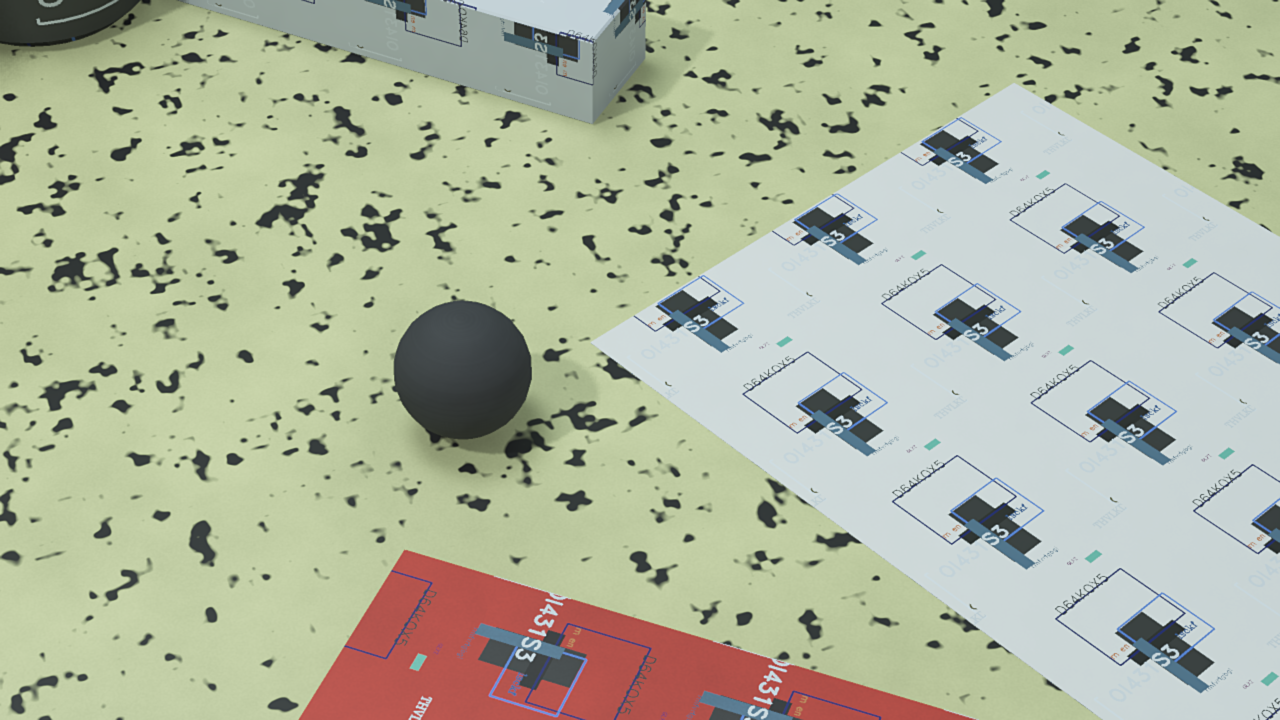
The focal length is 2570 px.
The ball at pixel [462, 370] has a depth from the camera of 773 mm.
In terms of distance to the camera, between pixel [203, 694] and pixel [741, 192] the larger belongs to pixel [741, 192].
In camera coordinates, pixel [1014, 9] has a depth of 978 mm.
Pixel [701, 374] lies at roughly 825 mm from the camera.
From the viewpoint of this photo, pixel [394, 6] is 927 mm away.
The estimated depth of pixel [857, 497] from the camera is 785 mm.
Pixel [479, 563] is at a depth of 764 mm.
